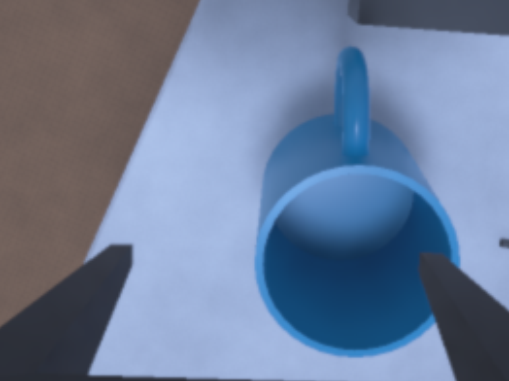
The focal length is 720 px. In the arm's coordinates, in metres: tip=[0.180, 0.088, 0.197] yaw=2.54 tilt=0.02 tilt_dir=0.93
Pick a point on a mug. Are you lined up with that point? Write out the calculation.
Mug: at (348, 228)
Spot straight below the gripper: (281, 114)
Gap right in the image: about 0.033 m
Gap up in the image: about -0.054 m
Image right, in the arm's axes = (cos(yaw), sin(yaw)) = (cos(2.54), sin(2.54)) = (-0.824, 0.566)
Image up, in the arm's axes = (-sin(yaw), cos(yaw)) = (-0.566, -0.824)
Move = gap right * image right + gap up * image up = 0.033 * (-0.824, 0.566) + (-0.054) * (-0.566, -0.824) = (0.003, 0.063) m
Target = tip + move = (0.180, 0.088) + (0.003, 0.063) = (0.183, 0.151) m
Distance to move = sqrt(0.003^2 + 0.063^2) = 0.063 m
Lined up (within 0.02 m)? 0.063 >= 0.02, so no
